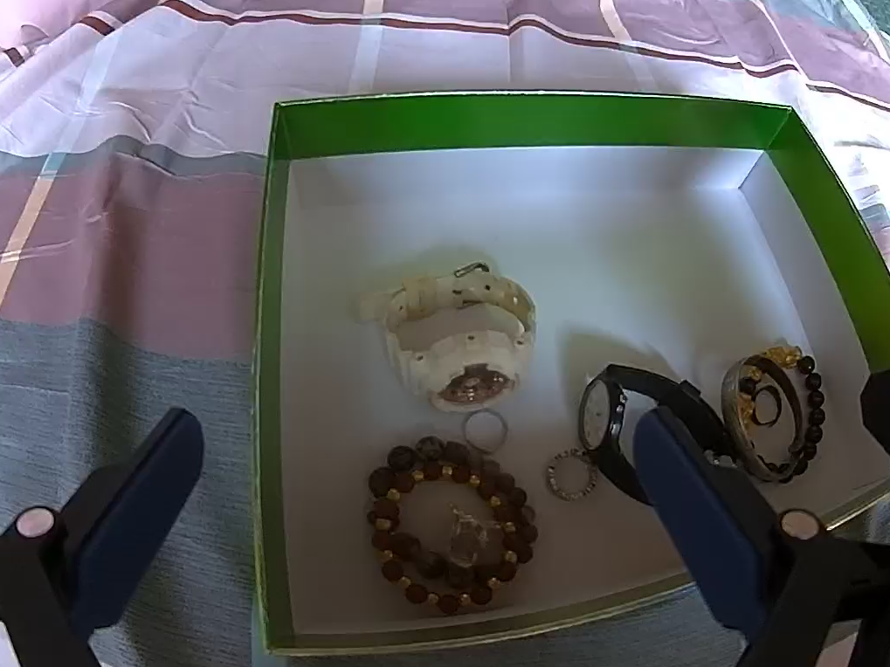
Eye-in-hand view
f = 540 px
teleop here, will the white watch near x=471, y=368 fit between the pads at 1.1 inches open? Reply YES or NO.
Answer:
NO
which is deeper the patterned bedspread near x=39, y=274 or the white watch near x=471, y=368
Answer:
patterned bedspread
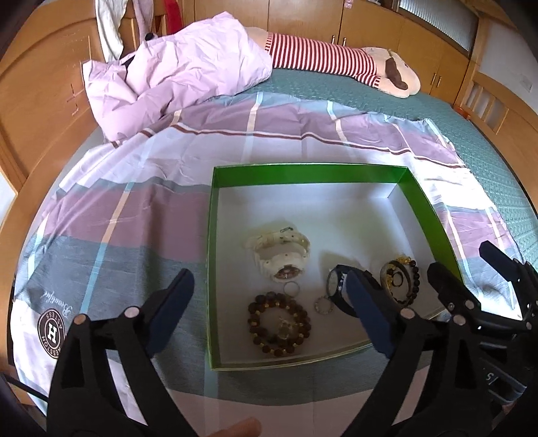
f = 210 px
which is deeper the bed sheet near x=412, y=110 or the patterned bedspread near x=124, y=220
Answer:
bed sheet
